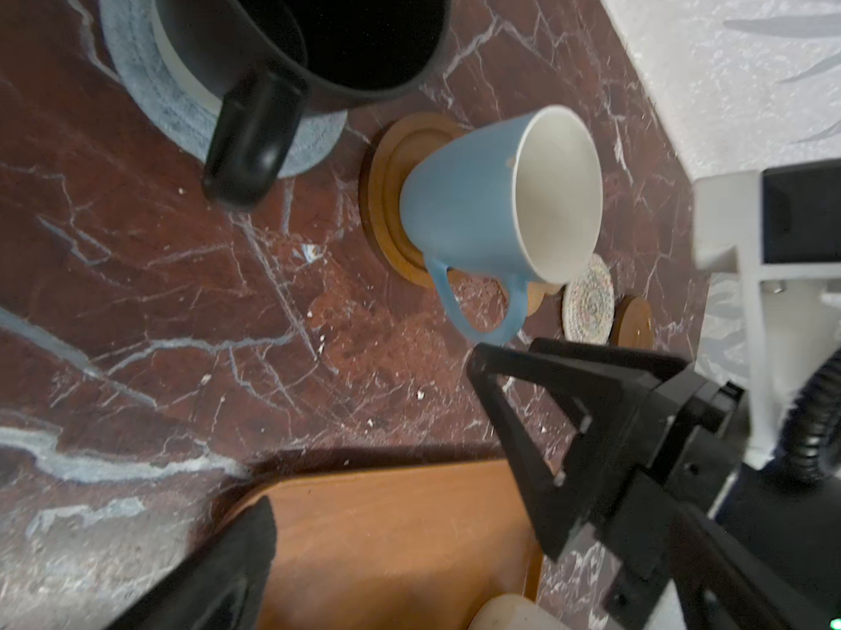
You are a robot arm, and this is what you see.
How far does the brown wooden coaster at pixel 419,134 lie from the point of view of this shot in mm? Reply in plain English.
Somewhere near 273 mm.
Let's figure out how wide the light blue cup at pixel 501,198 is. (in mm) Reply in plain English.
About 116 mm, judging by the image.
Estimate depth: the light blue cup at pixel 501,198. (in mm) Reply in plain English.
The light blue cup at pixel 501,198 sits about 190 mm away.
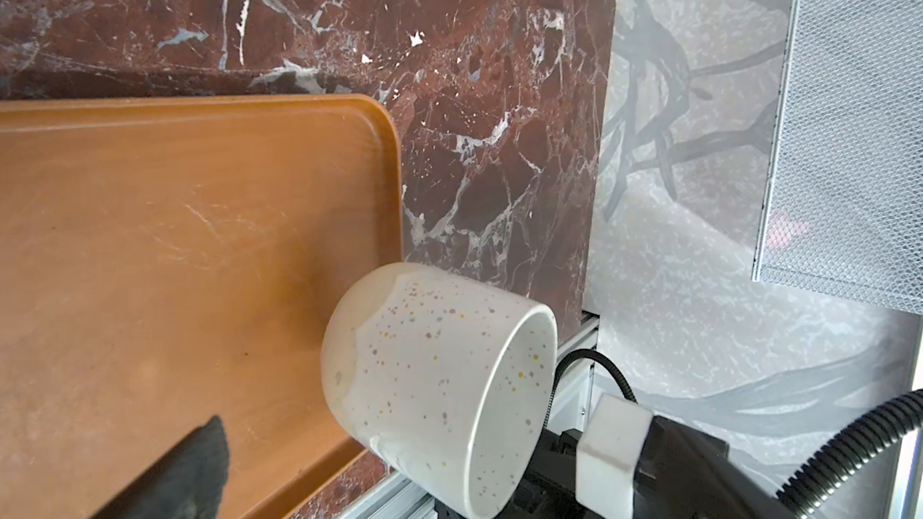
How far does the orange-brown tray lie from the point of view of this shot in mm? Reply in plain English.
Somewhere near 177 mm.
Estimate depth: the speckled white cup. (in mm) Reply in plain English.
The speckled white cup sits about 187 mm away.
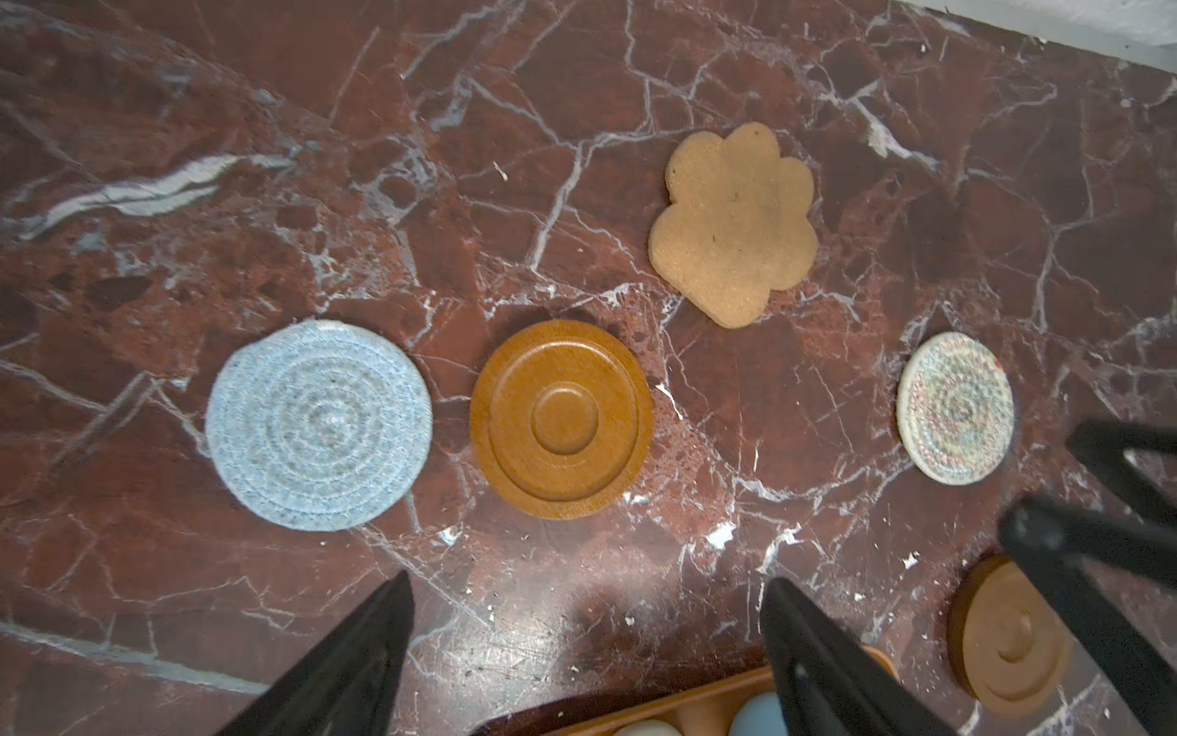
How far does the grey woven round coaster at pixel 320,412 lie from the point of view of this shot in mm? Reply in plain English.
Somewhere near 221 mm.
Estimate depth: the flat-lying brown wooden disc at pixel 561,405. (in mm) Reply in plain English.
The flat-lying brown wooden disc at pixel 561,405 sits about 248 mm away.
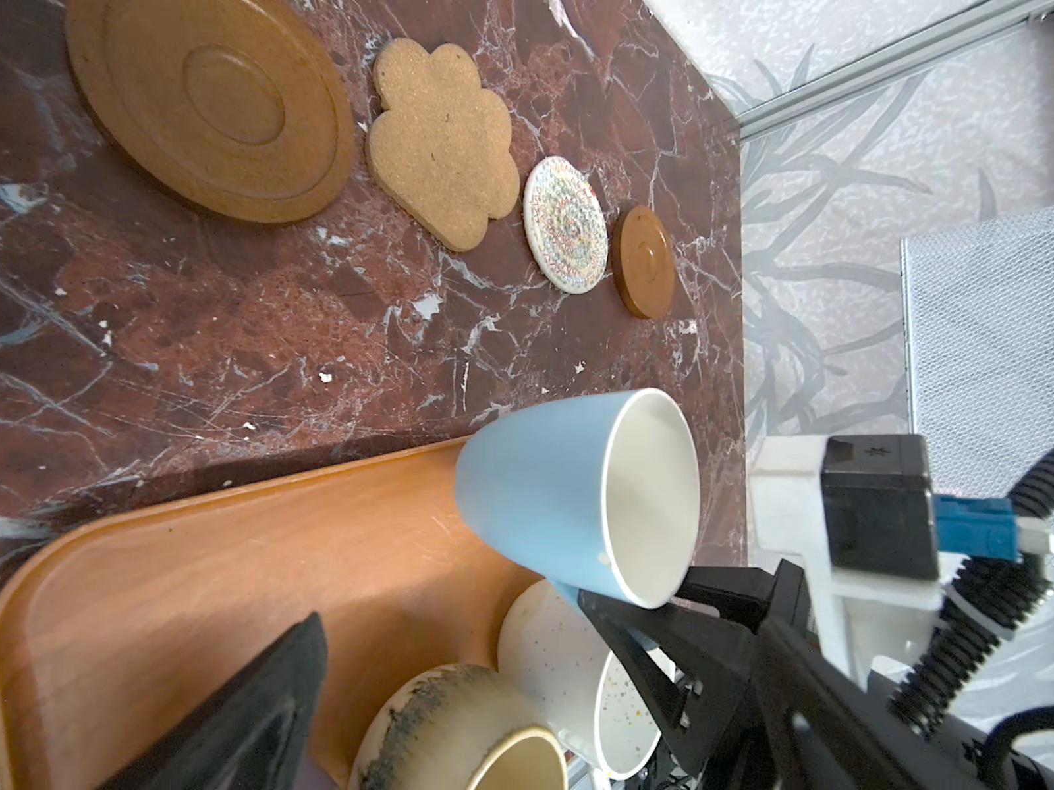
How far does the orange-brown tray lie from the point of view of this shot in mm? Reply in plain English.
Somewhere near 180 mm.
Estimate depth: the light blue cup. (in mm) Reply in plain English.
The light blue cup sits about 170 mm away.
